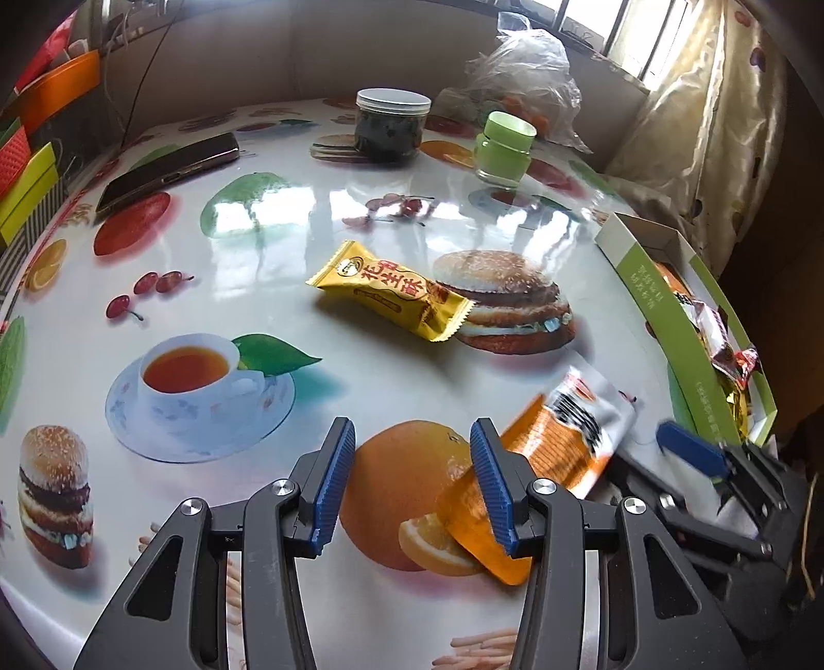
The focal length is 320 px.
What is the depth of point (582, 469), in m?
0.13
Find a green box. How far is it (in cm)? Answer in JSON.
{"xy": [631, 243], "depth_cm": 20.7}
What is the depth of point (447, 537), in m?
0.11
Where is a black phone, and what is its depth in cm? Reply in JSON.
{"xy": [207, 154], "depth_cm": 21.9}
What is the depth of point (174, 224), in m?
0.18
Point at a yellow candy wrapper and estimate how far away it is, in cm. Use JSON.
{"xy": [413, 301], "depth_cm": 14.8}
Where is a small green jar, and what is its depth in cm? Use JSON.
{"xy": [502, 147], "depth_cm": 23.8}
